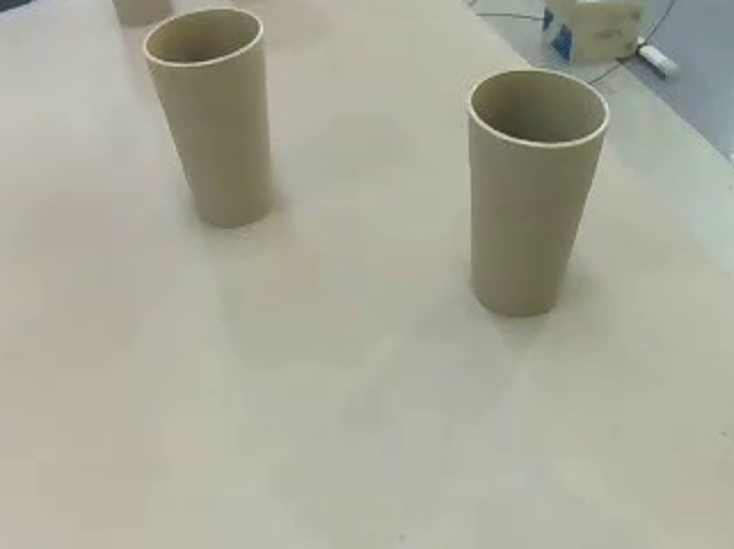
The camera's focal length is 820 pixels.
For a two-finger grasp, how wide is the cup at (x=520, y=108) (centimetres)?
Side to side, the width of the cup at (x=520, y=108) is about 7.3 centimetres.
